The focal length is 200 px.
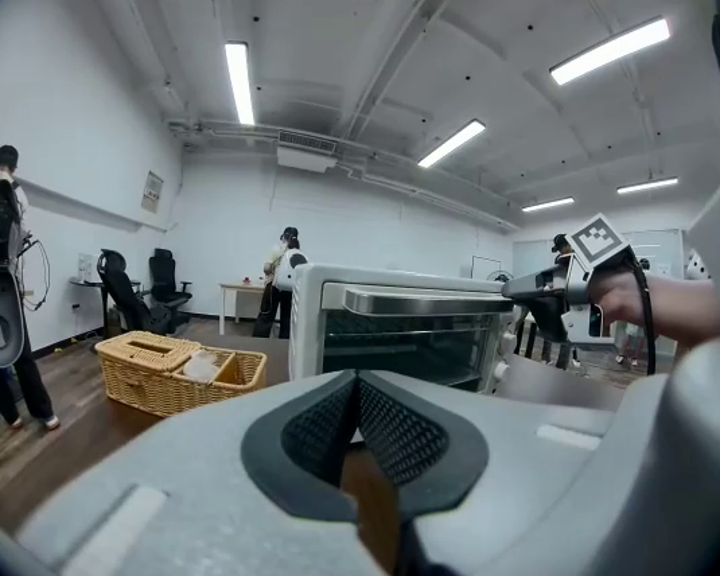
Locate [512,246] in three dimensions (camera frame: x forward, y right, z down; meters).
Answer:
(5.355, 4.658, -1.192)

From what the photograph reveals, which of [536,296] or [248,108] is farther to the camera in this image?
[248,108]

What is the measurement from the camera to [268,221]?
10.962 feet

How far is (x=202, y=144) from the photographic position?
8.635ft

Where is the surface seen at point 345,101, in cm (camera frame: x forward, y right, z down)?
(230.0, -19.9, -272.1)

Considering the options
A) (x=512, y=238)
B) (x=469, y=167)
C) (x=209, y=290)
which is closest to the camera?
(x=209, y=290)

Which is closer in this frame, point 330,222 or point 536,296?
point 536,296

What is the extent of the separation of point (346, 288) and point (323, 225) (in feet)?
12.20

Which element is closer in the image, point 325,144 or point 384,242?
point 325,144

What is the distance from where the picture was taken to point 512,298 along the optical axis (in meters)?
0.28

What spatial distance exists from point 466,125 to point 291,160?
2.76 metres

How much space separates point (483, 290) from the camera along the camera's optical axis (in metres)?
0.32

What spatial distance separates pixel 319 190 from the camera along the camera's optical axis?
360.0 centimetres

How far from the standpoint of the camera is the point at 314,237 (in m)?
3.65

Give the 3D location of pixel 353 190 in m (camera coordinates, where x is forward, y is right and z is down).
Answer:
(3.828, -0.129, -1.965)

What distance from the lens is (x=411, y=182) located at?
13.223ft

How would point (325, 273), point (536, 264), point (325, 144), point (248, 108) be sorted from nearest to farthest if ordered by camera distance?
point (325, 273) < point (248, 108) < point (325, 144) < point (536, 264)

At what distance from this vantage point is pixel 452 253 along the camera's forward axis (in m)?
4.78

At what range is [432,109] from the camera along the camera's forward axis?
95.19 inches

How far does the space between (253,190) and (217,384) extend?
3.90 metres

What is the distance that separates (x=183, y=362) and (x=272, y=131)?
12.147ft

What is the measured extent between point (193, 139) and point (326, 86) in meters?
2.53

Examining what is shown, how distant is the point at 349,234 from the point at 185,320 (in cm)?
331.7
